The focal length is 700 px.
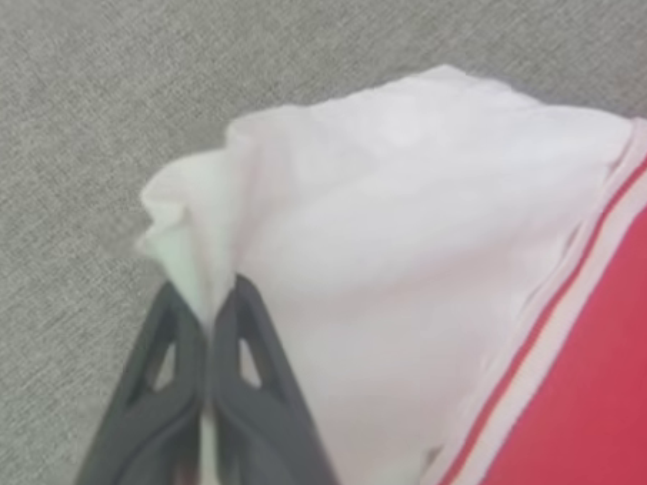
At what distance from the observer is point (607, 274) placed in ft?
0.70

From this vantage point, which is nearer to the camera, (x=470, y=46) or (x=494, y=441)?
(x=494, y=441)

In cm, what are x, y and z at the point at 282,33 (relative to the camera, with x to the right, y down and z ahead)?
(-1.4, -7.1, 23.5)

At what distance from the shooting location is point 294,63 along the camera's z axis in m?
0.23

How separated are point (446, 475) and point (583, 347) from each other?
0.06 m

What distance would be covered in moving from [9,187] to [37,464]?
0.291 ft

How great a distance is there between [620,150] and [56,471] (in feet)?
0.61

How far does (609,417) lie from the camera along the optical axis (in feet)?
0.65

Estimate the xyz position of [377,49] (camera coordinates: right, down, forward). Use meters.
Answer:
(0.018, -0.064, 0.233)

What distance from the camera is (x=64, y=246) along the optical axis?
0.685ft

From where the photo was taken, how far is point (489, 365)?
0.20 m

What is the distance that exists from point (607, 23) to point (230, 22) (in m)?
0.12

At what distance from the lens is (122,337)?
20.0 centimetres

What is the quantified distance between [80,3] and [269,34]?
0.07 metres

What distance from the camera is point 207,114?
0.736ft

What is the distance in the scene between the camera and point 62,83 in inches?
9.05

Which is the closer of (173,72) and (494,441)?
(494,441)

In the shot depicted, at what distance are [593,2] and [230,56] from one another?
121mm

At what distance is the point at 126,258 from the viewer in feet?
0.68

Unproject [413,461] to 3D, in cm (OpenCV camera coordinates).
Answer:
(2.4, 5.8, 18.8)
